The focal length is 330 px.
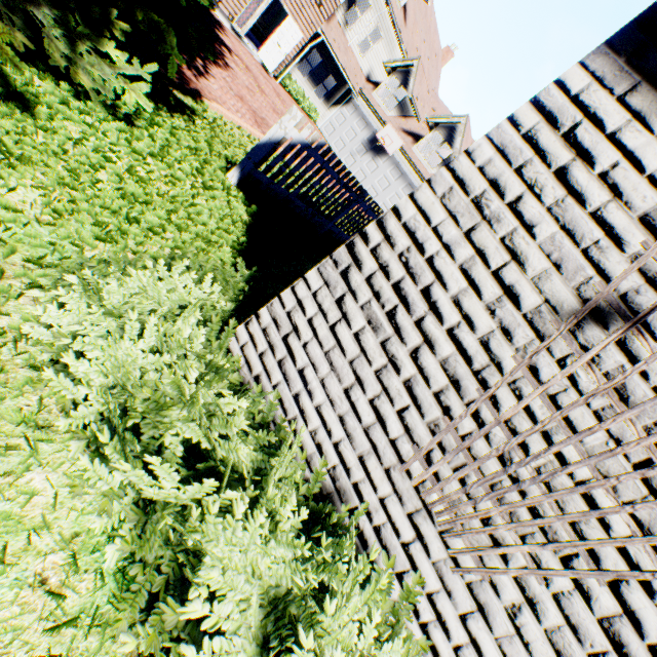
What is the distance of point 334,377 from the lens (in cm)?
206

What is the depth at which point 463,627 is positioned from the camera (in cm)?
167

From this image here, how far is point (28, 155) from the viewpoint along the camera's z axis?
296cm

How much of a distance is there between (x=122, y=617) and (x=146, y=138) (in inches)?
195

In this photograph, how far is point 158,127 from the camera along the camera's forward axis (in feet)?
14.5

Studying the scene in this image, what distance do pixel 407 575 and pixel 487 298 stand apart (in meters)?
1.57

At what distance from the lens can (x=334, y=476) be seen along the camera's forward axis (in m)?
2.03

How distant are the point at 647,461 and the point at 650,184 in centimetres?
118

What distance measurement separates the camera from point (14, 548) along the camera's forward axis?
153 cm

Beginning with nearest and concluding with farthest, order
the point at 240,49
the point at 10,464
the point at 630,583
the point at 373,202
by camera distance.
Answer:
the point at 630,583
the point at 10,464
the point at 373,202
the point at 240,49

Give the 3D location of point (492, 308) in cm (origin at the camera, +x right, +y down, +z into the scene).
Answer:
(83, -10, 167)

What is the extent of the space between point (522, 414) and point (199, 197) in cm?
430

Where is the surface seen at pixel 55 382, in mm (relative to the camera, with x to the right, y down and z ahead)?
(-1403, 277, 1690)

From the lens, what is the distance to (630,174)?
1.45 meters

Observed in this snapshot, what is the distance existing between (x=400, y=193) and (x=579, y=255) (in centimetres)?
2026

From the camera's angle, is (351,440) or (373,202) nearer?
(351,440)

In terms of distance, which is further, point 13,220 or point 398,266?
point 13,220

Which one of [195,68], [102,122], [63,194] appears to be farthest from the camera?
[195,68]

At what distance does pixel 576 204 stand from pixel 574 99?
1.67ft

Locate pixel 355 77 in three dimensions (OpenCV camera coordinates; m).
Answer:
(1.69, -15.63, 20.45)

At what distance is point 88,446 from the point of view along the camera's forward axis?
1.90m

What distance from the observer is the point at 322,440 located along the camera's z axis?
207cm

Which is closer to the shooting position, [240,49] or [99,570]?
[99,570]
